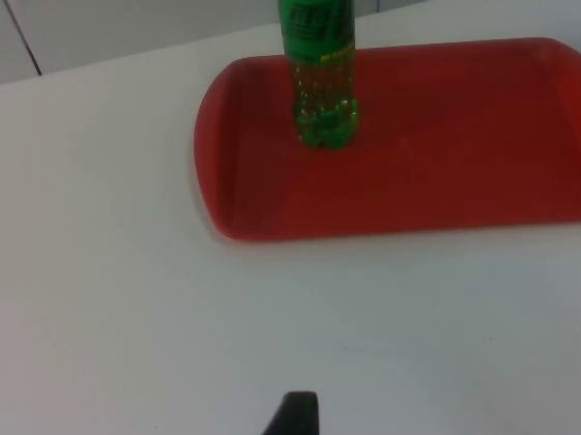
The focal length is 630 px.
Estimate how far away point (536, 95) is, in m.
0.622
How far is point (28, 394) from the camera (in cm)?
44.2
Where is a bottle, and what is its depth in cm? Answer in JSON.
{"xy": [316, 26], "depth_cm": 49.1}
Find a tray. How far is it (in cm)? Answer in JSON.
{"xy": [504, 132], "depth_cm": 59.1}
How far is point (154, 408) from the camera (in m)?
0.431
